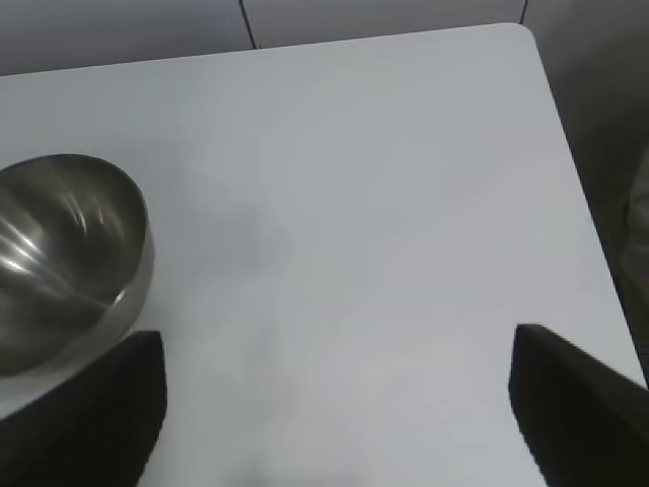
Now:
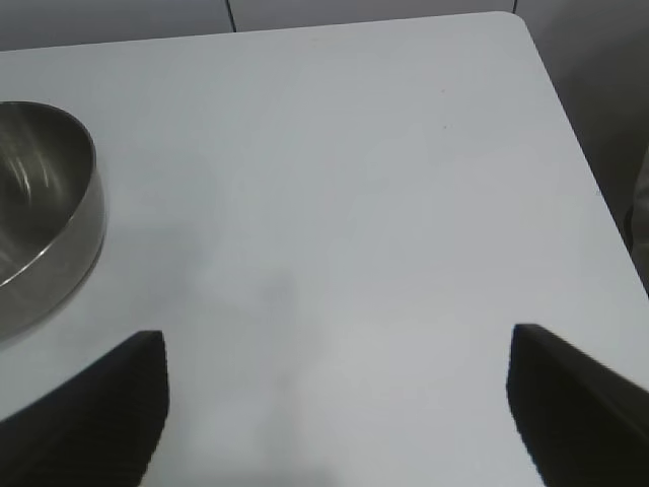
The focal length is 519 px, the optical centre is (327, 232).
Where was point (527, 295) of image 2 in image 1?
[508, 323]
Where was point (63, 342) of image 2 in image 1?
hidden
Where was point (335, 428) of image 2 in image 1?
[344, 444]
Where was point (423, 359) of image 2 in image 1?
[417, 382]
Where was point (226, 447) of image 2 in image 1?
[256, 461]
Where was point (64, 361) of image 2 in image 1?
hidden
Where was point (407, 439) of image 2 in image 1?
[403, 453]
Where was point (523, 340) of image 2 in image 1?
on the gripper
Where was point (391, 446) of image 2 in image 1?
[390, 459]
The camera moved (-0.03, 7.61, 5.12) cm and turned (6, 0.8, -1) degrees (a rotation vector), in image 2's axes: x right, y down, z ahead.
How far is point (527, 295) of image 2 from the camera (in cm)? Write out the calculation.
Match in image 1: (508, 323)
Lens distortion: small
Corrected for the turn = (508, 323) rotated by (-6, -0.8, 1) degrees = (502, 383)
Parallax in y = 383 − 295 = 88 px
Pixels from centre = 383 − 232 = 151 px
Depth = (focal length × move down − pixels from centre × move ahead) ÷ parallax = (519 × 7.61 − 151 × 5.12) ÷ 88 = (3949.59 − 773.12) ÷ 88 = 3176.47 ÷ 88 = 36.1 cm
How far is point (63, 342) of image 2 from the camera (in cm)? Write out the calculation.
Match in image 1: hidden, so can't triangulate
Estimated depth ≈ 35.3 cm
